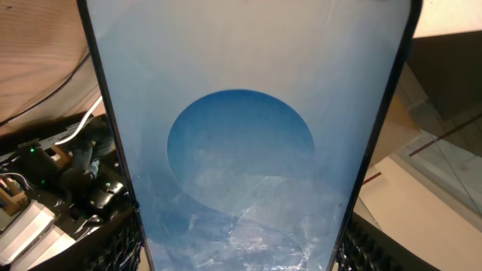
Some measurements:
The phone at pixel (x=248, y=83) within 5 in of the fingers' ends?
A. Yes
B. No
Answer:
A. Yes
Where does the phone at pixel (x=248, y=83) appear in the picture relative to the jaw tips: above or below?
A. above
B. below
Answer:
A. above
